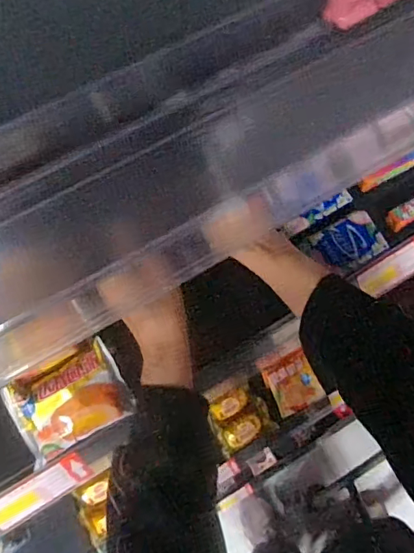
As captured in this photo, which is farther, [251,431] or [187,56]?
[251,431]

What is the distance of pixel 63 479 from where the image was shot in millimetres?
474

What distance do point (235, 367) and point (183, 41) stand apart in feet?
2.82

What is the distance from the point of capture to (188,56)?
0.19m

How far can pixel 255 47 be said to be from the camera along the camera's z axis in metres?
0.19

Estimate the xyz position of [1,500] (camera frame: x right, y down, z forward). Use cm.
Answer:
(-18.3, 19.6, 45.5)

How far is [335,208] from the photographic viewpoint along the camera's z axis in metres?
0.49

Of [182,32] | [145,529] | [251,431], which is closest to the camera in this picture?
[182,32]

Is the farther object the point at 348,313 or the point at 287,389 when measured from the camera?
the point at 287,389

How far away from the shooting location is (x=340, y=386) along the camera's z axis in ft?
1.31

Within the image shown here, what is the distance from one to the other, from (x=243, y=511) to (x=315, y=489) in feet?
0.60

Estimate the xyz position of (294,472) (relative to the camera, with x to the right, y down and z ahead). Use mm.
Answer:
(222, 478, 1245)

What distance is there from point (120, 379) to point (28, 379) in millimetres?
79

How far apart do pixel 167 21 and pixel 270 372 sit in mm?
861

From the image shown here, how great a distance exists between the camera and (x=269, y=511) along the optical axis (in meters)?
1.23

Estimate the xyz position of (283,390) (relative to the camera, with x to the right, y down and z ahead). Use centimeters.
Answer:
(15.5, 22.1, 97.3)

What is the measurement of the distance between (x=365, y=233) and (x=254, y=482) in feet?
3.11

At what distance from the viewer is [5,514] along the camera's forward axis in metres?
0.46

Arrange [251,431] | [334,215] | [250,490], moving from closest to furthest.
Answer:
[334,215] < [251,431] < [250,490]

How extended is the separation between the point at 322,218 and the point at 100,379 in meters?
0.27

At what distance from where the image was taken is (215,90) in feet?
0.65

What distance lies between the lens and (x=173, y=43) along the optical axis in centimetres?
18.5
